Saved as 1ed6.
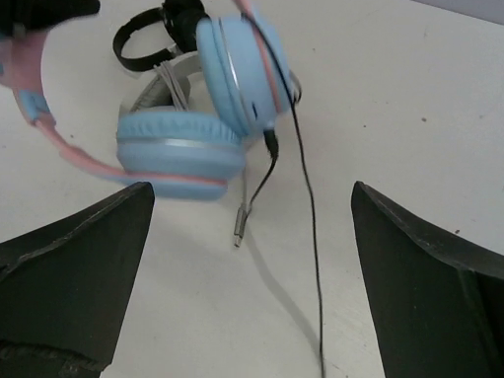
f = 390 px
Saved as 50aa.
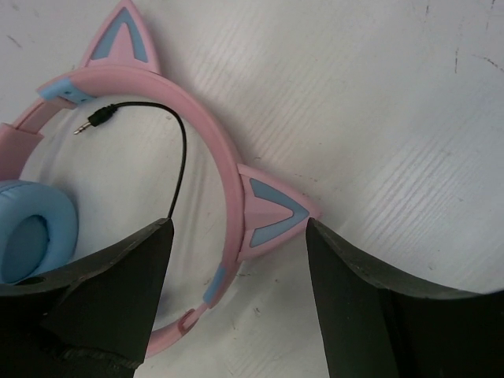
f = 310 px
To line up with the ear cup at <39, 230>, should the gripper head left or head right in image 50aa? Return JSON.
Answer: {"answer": "left"}
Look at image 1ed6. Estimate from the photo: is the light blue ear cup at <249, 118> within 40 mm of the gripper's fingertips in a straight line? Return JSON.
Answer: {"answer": false}
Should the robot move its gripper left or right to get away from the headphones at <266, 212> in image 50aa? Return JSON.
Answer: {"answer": "left"}
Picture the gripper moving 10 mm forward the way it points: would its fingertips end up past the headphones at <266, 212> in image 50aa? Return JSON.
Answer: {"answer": false}
